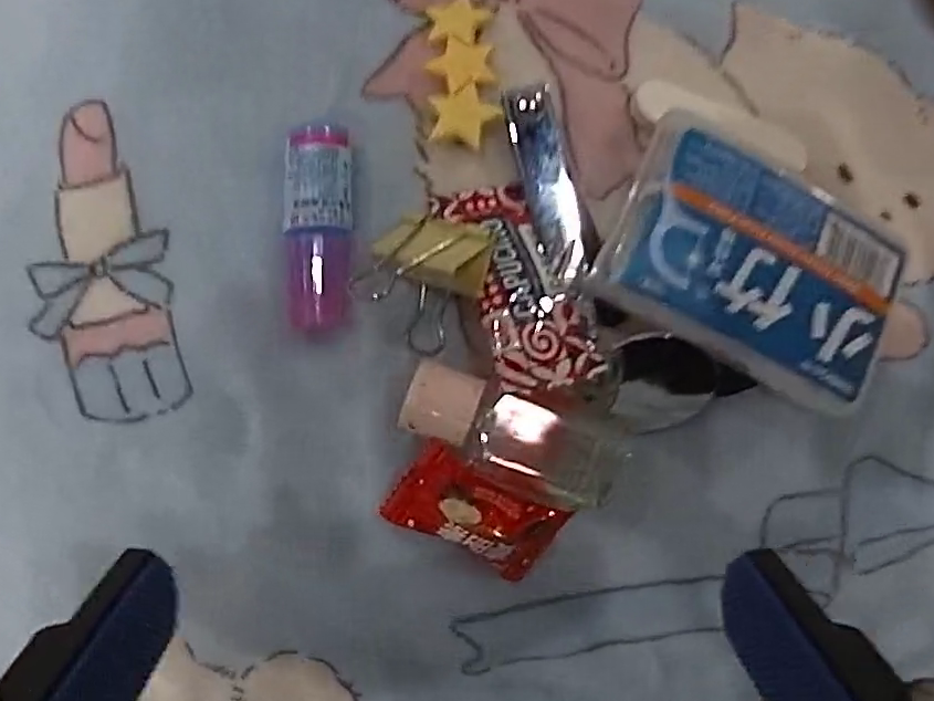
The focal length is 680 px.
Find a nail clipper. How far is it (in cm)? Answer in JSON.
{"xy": [545, 177], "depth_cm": 17.4}
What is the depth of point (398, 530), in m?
0.168
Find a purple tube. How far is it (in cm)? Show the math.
Position in the image: (315, 232)
Endpoints: (317, 125), (317, 337)
Span in pixels = 337 - 125 = 212 px
Physical span ~ 5.4 cm
Distance from the camera = focal length * physical span / span in pixels = 680 * 5.4 / 212 = 17.3 cm
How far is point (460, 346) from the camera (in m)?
0.174
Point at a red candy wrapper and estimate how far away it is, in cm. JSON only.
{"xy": [473, 520], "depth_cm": 15.7}
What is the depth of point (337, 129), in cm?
16.4
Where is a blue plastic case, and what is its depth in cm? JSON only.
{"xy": [761, 265], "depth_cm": 14.5}
